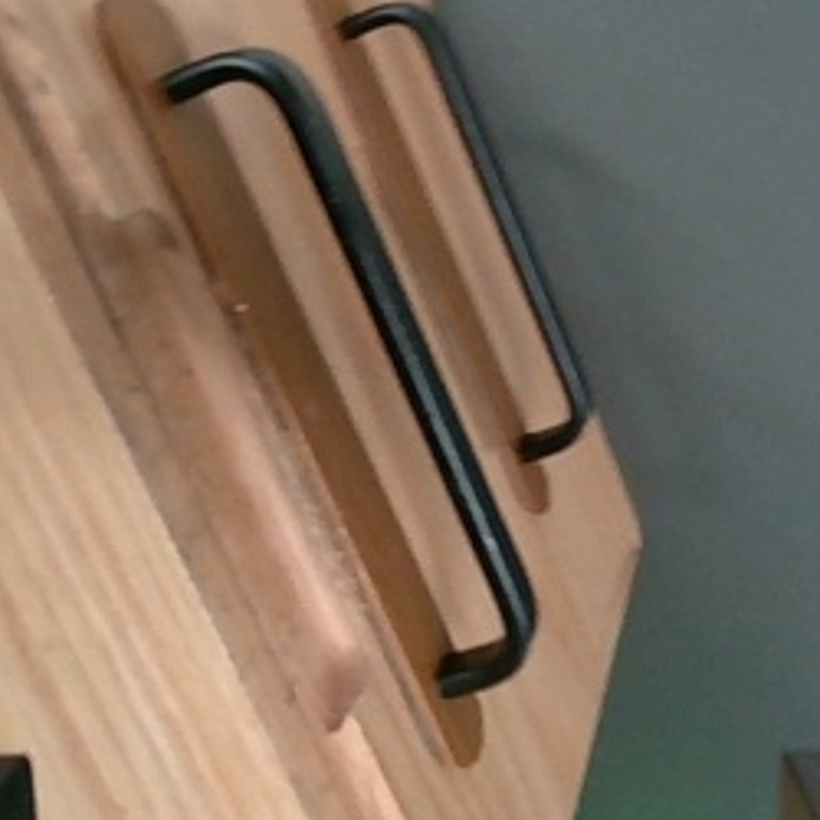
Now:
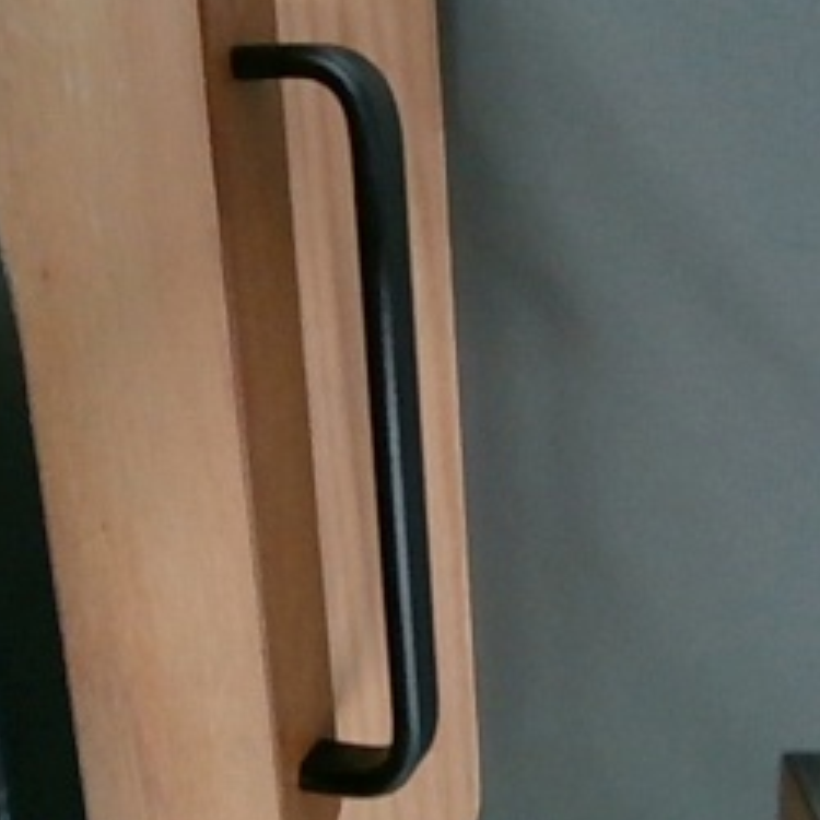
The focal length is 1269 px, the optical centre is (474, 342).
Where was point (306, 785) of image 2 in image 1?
[524, 458]
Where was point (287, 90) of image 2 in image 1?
[370, 40]
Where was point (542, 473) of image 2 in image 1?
[598, 268]
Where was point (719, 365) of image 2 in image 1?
[689, 147]
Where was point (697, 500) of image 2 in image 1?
[706, 244]
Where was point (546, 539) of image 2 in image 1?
[616, 313]
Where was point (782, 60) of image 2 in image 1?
out of view
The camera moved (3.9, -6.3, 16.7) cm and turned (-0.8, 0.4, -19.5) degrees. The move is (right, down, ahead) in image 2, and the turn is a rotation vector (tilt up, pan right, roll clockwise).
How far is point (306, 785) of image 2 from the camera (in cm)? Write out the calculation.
Match in image 1: (524, 458)
Lens distortion: small
Corrected for the turn = (524, 458) rotated by (0.8, -0.4, 19.5) degrees = (477, 449)
Parallax in y = 449 - 785 = -336 px
Pixels from centre = 449 - 342 = 107 px
Depth = (focal length * move down - pixels from centre * move ahead) / parallax = (1269 * (-6.3) - 107 * 16.7) / (-336) = (-7994.7 - 1786.9) / (-336) = -9781.6 / (-336) = 29.1 cm
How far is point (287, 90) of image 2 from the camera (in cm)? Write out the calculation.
Match in image 1: (370, 40)
Lens distortion: small
Corrected for the turn = (370, 40) rotated by (0.8, -0.4, 19.5) degrees = (471, 2)
Parallax in x = 471 - 287 = 184 px
Pixels from centre = 471 - 474 = -3 px
Depth = (focal length * move right - pixels from centre * move ahead) / parallax = (1269 * 3.9 - (-3) * 16.7) / 184 = (4949.1 - (-50.1)) / 184 = 4999.2 / 184 = 27.2 cm
